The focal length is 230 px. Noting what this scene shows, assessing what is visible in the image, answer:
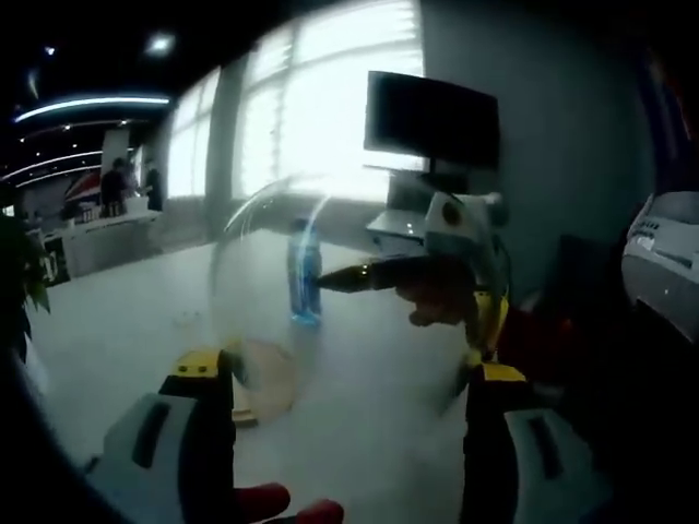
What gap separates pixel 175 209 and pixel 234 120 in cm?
107.1

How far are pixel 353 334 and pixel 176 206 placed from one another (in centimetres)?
209.9

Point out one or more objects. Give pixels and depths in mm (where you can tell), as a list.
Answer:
- dark monitor (431, 120): 798 mm
- clear dome cover (360, 317)
- blue Mizone bottle (304, 275)
- white table (120, 328)

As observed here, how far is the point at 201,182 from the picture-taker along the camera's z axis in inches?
88.69

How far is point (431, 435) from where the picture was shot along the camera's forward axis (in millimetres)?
212

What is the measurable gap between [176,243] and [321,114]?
169.8 cm

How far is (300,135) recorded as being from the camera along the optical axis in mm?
1543

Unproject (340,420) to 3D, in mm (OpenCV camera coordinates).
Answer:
(-19, 216, 240)

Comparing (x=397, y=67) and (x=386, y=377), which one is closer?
(x=386, y=377)

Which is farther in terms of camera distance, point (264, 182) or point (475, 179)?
point (264, 182)

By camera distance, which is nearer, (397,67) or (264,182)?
(397,67)

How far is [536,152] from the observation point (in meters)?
0.810

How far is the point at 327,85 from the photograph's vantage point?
1370 millimetres

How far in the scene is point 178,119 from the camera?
2.502 meters

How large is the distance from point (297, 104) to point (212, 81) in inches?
75.54

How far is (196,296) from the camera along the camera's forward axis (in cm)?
50.4

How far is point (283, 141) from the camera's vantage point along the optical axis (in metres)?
1.623

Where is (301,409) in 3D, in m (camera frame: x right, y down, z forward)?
(-0.071, 0.210, 0.251)
